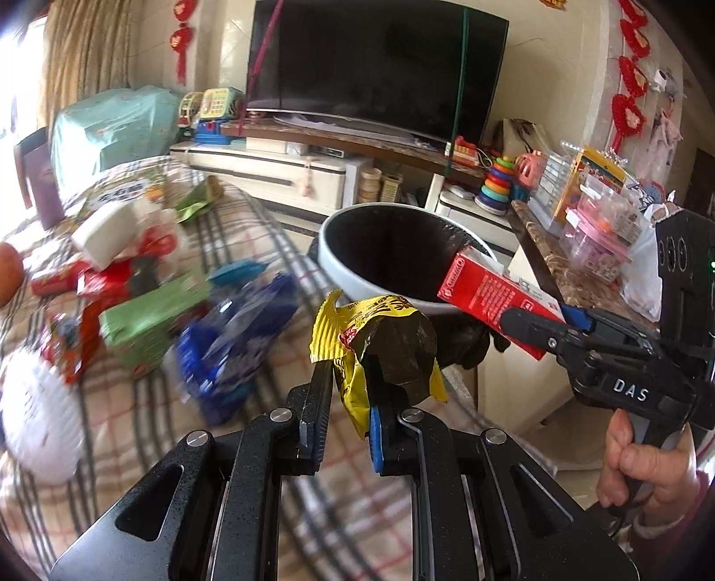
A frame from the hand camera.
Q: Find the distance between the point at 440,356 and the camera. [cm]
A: 22.7 centimeters
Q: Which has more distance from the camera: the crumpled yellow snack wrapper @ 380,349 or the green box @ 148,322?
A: the green box
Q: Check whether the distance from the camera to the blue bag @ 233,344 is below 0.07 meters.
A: no
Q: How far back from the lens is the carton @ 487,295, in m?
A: 0.152 meters
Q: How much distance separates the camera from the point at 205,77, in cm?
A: 125.8 centimeters
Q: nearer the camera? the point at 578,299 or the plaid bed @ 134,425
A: the plaid bed @ 134,425
